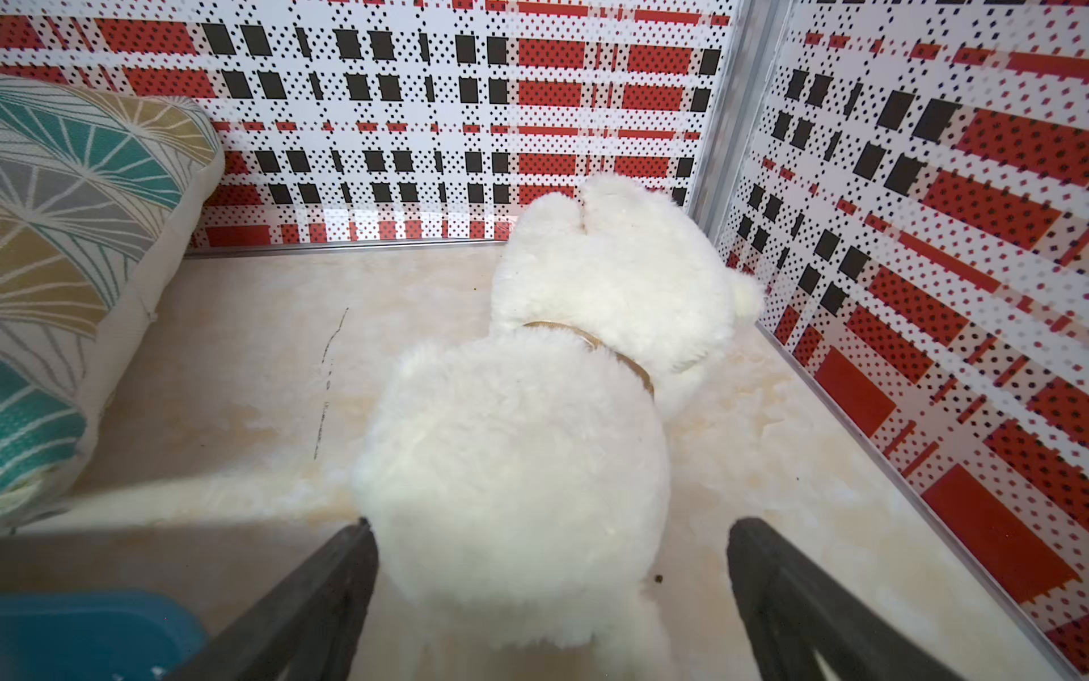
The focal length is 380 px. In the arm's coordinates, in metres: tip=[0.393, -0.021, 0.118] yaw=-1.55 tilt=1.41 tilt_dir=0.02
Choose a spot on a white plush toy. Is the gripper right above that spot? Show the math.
White plush toy: at (512, 476)
Going straight down, the gripper lands at: (547, 595)
Gap right in the picture ≈ -0.012 m
Gap up in the picture ≈ 0.023 m
Picture right, in the arm's axes = (cos(yaw), sin(yaw)) = (cos(-1.55), sin(-1.55)) = (0.021, -1.000)
Picture up, in the arm's axes = (-sin(yaw), cos(yaw)) = (1.000, 0.021)
Move = gap right · picture right + gap up · picture up = -0.012 · (0.021, -1.000) + 0.023 · (1.000, 0.021) = (0.023, 0.012) m
Goal = tip + move = (0.393, -0.021) + (0.023, 0.012) = (0.416, -0.009) m
Length of the move = √(0.023² + 0.012²) = 0.026 m
Lined up (within 0.02 m)? 0.026 ≥ 0.02, so no
